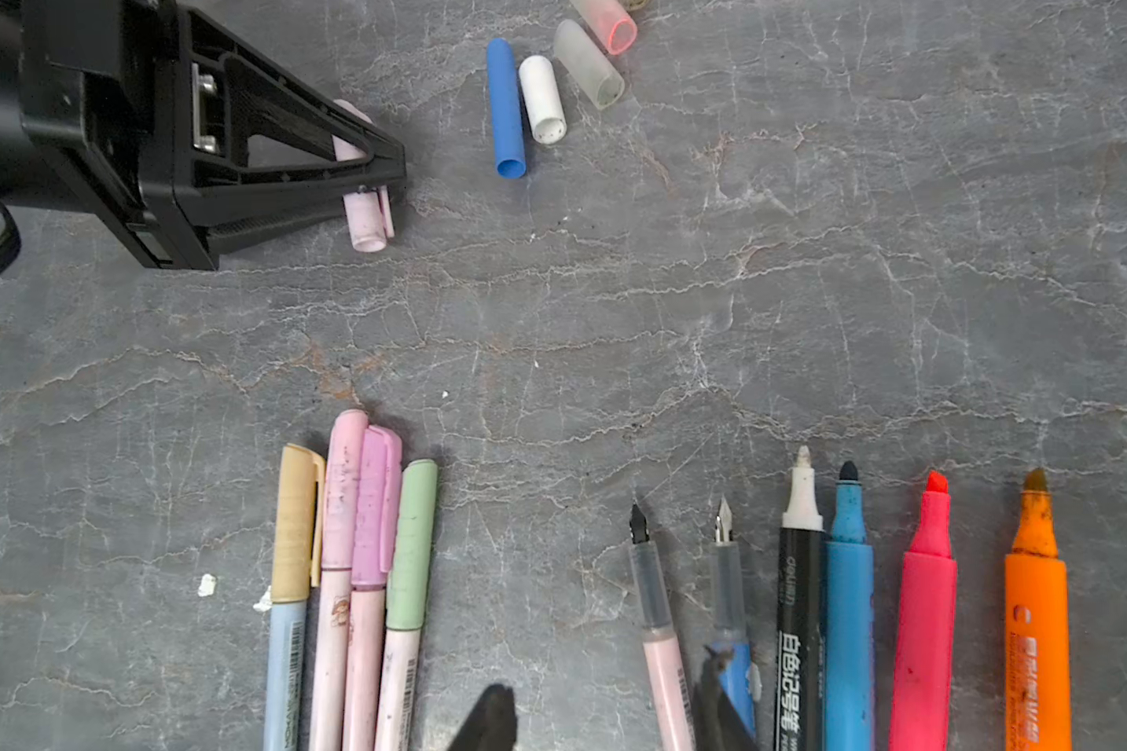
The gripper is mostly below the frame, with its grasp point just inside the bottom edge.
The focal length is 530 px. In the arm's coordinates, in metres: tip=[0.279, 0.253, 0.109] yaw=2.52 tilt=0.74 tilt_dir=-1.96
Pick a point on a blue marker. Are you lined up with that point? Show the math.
Blue marker: pixel (848, 573)
Where the gripper would land if lowered vertically: (646, 648)
Error right in the picture ~ 0.065 m
Error up in the picture ~ 0.023 m
Picture right, in the arm's axes = (cos(yaw), sin(yaw)) = (cos(2.52), sin(2.52)) = (-0.813, 0.582)
Picture up, in the arm's axes = (-sin(yaw), cos(yaw)) = (-0.582, -0.813)
Move = error right * picture right + error up * picture up = 0.065 * (-0.813, 0.582) + 0.023 * (-0.582, -0.813) = (-0.066, 0.019) m
Goal = tip + move = (0.279, 0.253) + (-0.066, 0.019) = (0.213, 0.272) m
Length of the move = sqrt((-0.066)**2 + 0.019**2) = 0.069 m
Lined up (within 0.02 m)? 0.069 >= 0.02, so no
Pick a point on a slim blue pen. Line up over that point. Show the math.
Slim blue pen: pixel (732, 641)
Where the gripper would land if lowered vertically: (646, 648)
Error right in the picture ~ 0.028 m
Error up in the picture ~ 0.003 m
Picture right, in the arm's axes = (cos(yaw), sin(yaw)) = (cos(2.52), sin(2.52)) = (-0.813, 0.582)
Picture up, in the arm's axes = (-sin(yaw), cos(yaw)) = (-0.582, -0.813)
Move = error right * picture right + error up * picture up = 0.028 * (-0.813, 0.582) + 0.003 * (-0.582, -0.813) = (-0.025, 0.014) m
Goal = tip + move = (0.279, 0.253) + (-0.025, 0.014) = (0.254, 0.267) m
Length of the move = sqrt((-0.025)**2 + 0.014**2) = 0.029 m
Already lined up (within 0.02 m)? 0.029 >= 0.02, so no
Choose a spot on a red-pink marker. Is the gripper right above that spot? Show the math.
Red-pink marker: pixel (926, 598)
Where the gripper would land if lowered vertically: (646, 648)
Error right in the picture ~ 0.087 m
Error up in the picture ~ 0.017 m
Picture right, in the arm's axes = (cos(yaw), sin(yaw)) = (cos(2.52), sin(2.52)) = (-0.813, 0.582)
Picture up, in the arm's axes = (-sin(yaw), cos(yaw)) = (-0.582, -0.813)
Move = error right * picture right + error up * picture up = 0.087 * (-0.813, 0.582) + 0.017 * (-0.582, -0.813) = (-0.081, 0.037) m
Goal = tip + move = (0.279, 0.253) + (-0.081, 0.037) = (0.198, 0.290) m
Length of the move = sqrt((-0.081)**2 + 0.037**2) = 0.089 m
Lined up (within 0.02 m)? 0.089 >= 0.02, so no
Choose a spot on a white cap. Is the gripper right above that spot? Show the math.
White cap: pixel (539, 82)
Where the gripper would land if lowered vertically: (646, 648)
Error right in the picture ~ -0.041 m
Error up in the picture ~ 0.212 m
Picture right, in the arm's axes = (cos(yaw), sin(yaw)) = (cos(2.52), sin(2.52)) = (-0.813, 0.582)
Picture up, in the arm's axes = (-sin(yaw), cos(yaw)) = (-0.582, -0.813)
Move = error right * picture right + error up * picture up = -0.041 * (-0.813, 0.582) + 0.212 * (-0.582, -0.813) = (-0.090, -0.196) m
Goal = tip + move = (0.279, 0.253) + (-0.090, -0.196) = (0.189, 0.057) m
Length of the move = sqrt((-0.090)**2 + (-0.196)**2) = 0.216 m
Lined up (within 0.02 m)? 0.216 >= 0.02, so no
